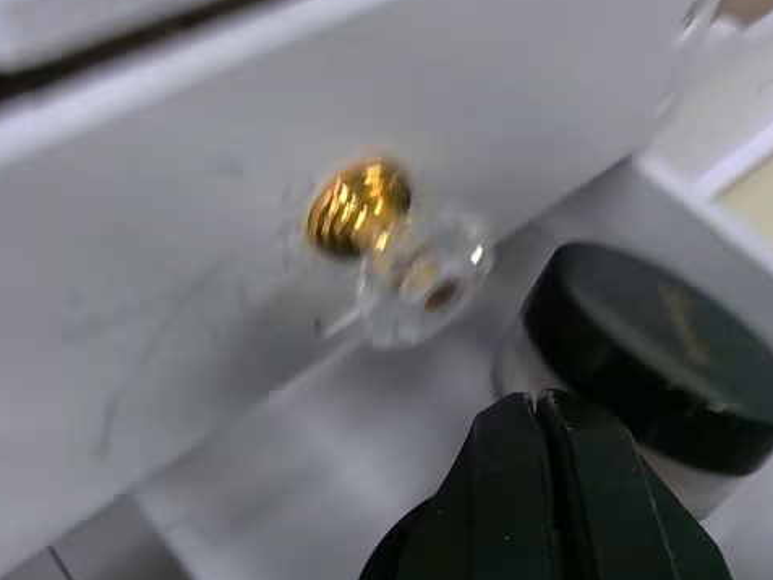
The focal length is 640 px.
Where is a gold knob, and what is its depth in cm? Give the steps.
Position in the image: (355, 211)
Endpoints: (328, 254), (391, 162)
Apparent size = sqrt((391 - 328)**2 + (254 - 162)**2) = 112 px
Physical size ~ 1.4 cm
Depth = focal length * physical size / apparent size = 640 * 1.4 / 112 = 8.0 cm
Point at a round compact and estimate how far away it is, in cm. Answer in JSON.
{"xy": [611, 331], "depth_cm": 10.0}
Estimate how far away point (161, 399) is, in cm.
8.0
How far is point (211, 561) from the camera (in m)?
0.130
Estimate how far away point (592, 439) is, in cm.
7.4
